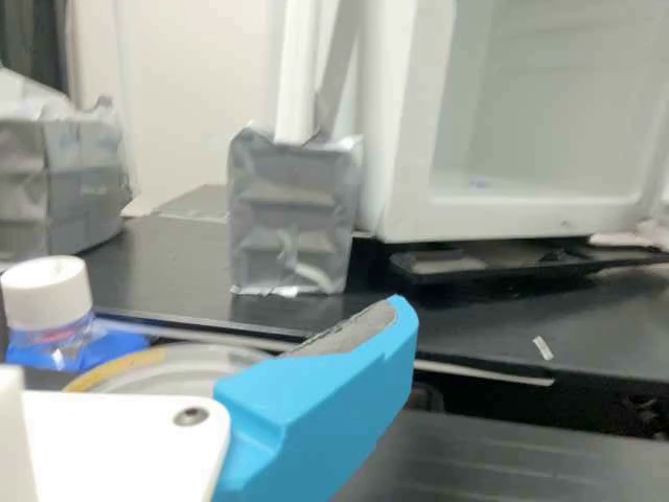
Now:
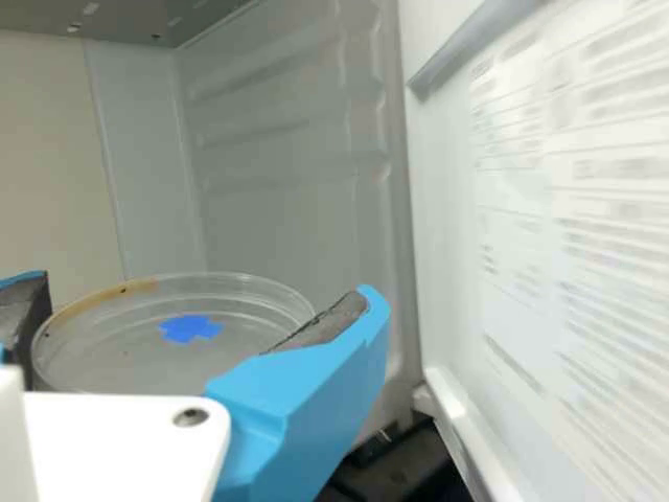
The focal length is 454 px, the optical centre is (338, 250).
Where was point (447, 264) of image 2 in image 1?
out of view
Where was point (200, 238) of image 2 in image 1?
[476, 107]
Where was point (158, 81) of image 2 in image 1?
out of view
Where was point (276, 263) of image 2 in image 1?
[548, 125]
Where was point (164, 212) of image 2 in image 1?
[462, 81]
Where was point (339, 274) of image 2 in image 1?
[607, 133]
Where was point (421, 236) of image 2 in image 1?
out of view
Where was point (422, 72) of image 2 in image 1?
out of view
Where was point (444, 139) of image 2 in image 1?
out of view
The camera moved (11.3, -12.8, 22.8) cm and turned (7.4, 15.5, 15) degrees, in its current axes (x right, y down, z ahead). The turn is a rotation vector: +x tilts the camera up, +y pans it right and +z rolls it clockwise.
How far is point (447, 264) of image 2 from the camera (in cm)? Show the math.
Same point in image 1: out of view, so can't triangulate
Depth ≈ 25.4 cm
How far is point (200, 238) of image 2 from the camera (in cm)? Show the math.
Same point in image 1: (476, 107)
Lens distortion: small
With the camera's turn undone = (476, 107) rotated by (-7.4, -15.5, -15) degrees = (317, 159)
Disparity in x = 317 - 200 = 117 px
Pixels from centre = 317 - 338 = -21 px
Depth = (focal length · move right - pixels from centre · move ahead) / disparity = (454 · 11.3 - (-21) · 22.8) / 117 = (5130.2 - (-478.8)) / 117 = 5609 / 117 = 47.9 cm
